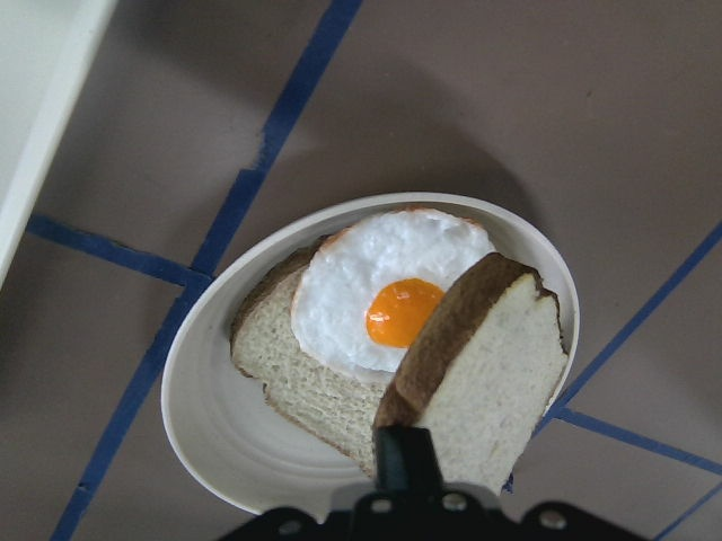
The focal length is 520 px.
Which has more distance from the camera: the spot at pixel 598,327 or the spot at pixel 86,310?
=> spot at pixel 598,327
